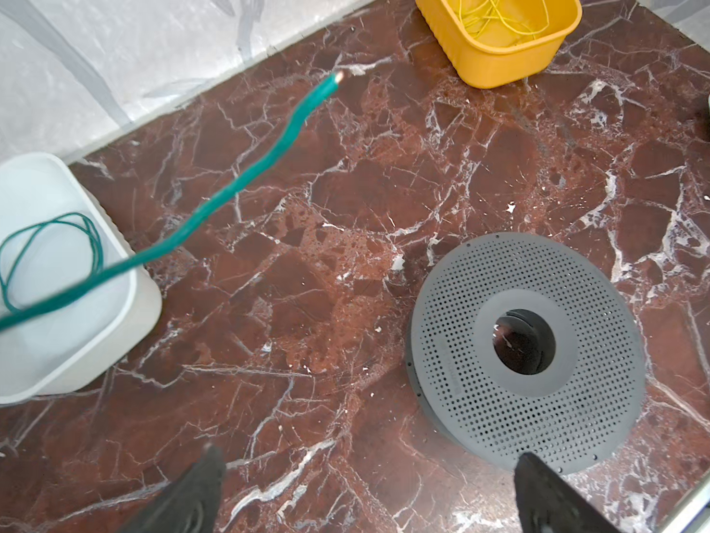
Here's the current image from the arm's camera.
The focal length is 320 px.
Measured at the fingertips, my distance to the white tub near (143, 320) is 13 inches.
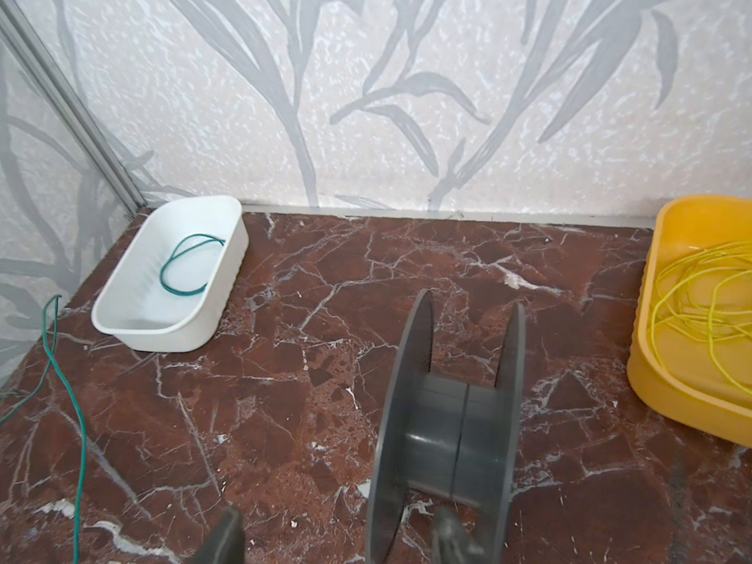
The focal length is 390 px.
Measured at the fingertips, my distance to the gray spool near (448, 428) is 7 inches.
